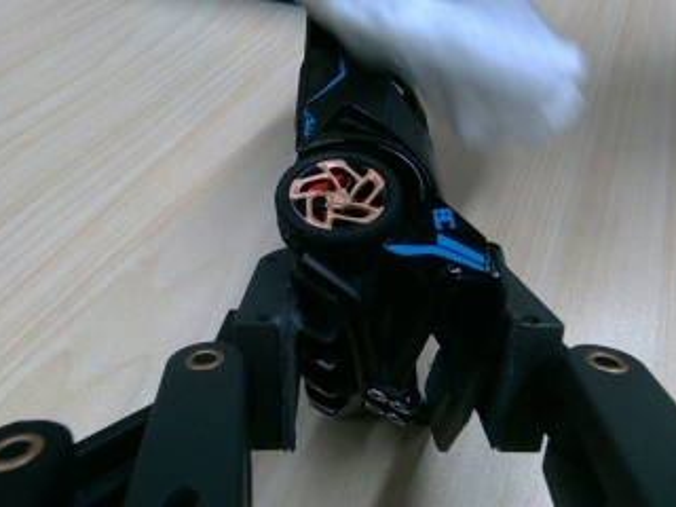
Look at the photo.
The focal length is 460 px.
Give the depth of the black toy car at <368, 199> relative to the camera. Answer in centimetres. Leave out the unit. 8
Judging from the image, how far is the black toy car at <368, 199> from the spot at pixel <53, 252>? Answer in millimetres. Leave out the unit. 130
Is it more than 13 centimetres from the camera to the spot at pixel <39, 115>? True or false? True
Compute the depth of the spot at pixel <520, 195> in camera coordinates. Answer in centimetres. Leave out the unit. 17
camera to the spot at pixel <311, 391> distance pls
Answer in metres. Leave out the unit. 0.09
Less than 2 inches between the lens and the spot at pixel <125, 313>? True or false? False
